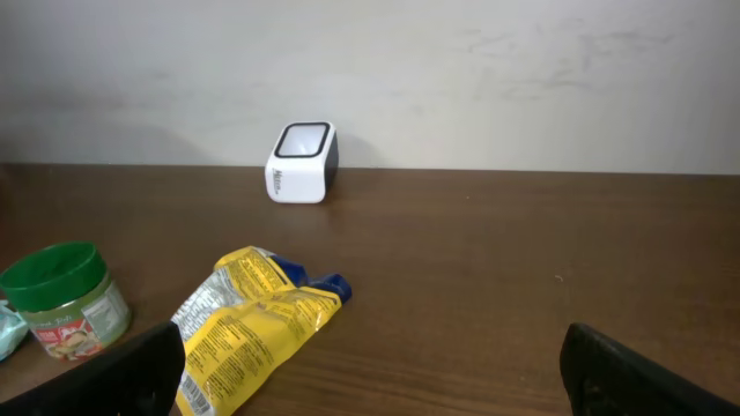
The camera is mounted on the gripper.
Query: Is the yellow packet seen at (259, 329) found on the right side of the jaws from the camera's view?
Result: No
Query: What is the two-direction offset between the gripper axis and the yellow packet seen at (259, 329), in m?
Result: It's 0.087 m left and 0.144 m down.
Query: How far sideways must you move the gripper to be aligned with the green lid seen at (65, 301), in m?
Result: From here, 0.241 m left.
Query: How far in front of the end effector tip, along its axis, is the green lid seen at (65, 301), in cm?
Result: 16.4 cm in the pointing direction.
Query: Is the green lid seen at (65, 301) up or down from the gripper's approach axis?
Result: It's down.
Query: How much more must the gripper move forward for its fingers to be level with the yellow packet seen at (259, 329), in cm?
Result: 16.0 cm along the approach axis.
